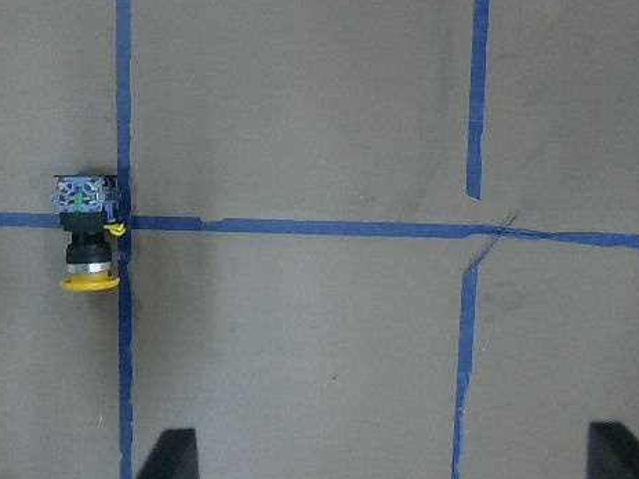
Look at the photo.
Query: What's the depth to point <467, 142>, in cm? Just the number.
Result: 43
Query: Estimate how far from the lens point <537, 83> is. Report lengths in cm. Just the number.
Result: 42
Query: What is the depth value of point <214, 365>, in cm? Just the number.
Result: 46
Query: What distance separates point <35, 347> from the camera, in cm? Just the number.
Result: 47
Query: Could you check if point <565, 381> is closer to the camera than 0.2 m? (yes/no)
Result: No.
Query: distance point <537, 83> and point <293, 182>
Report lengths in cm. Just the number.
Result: 18
